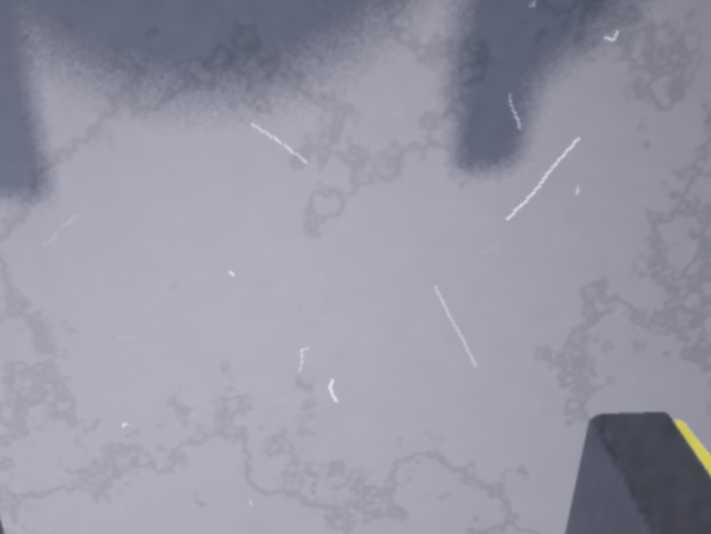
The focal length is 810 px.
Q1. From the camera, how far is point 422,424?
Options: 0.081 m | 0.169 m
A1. 0.169 m

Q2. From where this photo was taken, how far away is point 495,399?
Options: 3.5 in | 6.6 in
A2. 6.6 in

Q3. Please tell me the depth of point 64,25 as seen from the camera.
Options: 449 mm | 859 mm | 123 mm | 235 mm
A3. 123 mm

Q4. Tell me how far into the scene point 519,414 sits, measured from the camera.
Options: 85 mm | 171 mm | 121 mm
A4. 171 mm

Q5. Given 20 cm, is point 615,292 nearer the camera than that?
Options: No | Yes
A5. Yes

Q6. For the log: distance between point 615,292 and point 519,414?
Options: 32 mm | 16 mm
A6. 32 mm

